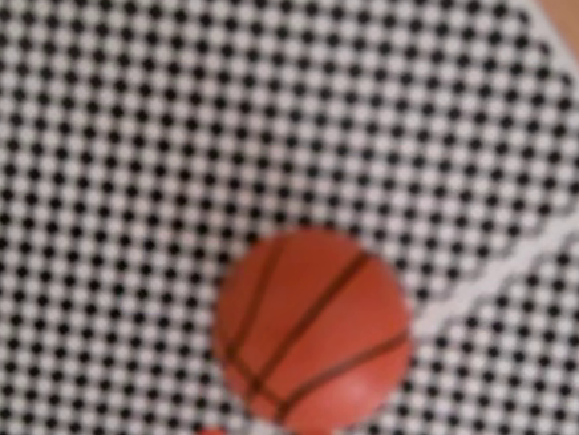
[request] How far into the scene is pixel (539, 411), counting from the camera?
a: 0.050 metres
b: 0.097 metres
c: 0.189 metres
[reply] c
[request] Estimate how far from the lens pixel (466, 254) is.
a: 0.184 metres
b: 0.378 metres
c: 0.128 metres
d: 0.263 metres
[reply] a
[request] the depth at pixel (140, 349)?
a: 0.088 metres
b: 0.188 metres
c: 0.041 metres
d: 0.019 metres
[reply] b
